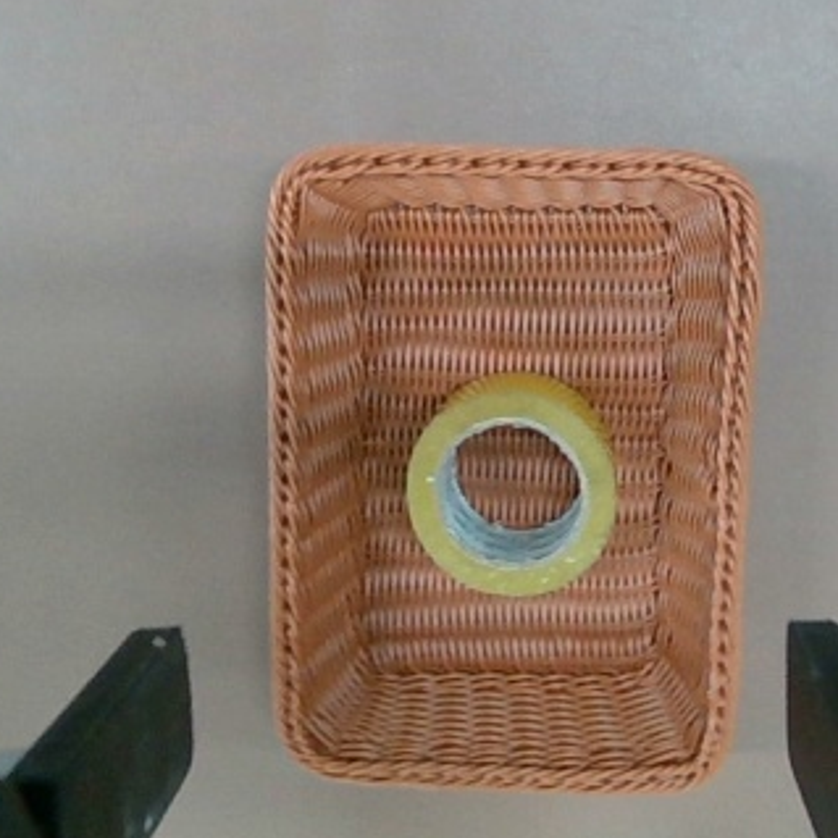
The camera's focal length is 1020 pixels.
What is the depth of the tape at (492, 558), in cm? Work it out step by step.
Actual span: about 10.9 cm
Opposite edges: (408, 484), (616, 484)
Span in the image = 616 - 408 = 208 px
Depth = focal length * actual span / span in the image = 1020 * 10.9 / 208 = 53.5 cm
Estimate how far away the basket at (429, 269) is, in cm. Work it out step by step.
Actual span: about 33.9 cm
Opposite edges: (513, 151), (513, 786)
Span in the image = 786 - 151 = 635 px
Depth = focal length * actual span / span in the image = 1020 * 33.9 / 635 = 54.5 cm
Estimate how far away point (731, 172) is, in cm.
49.2
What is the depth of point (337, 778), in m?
0.550
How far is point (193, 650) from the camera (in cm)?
60.2
